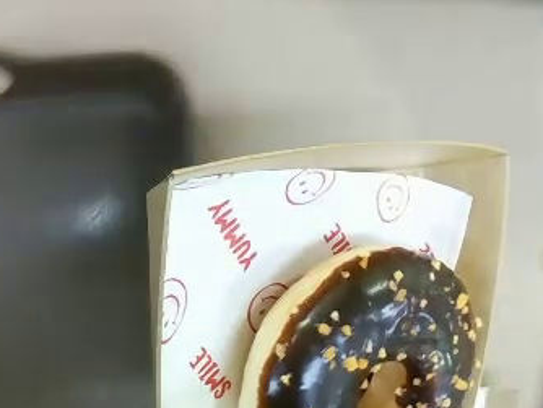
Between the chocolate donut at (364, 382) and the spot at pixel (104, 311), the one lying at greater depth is the spot at pixel (104, 311).
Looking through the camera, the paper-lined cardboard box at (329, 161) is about 16cm away.
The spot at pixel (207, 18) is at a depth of 34cm.
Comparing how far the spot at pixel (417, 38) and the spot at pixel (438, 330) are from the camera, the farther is the spot at pixel (417, 38).
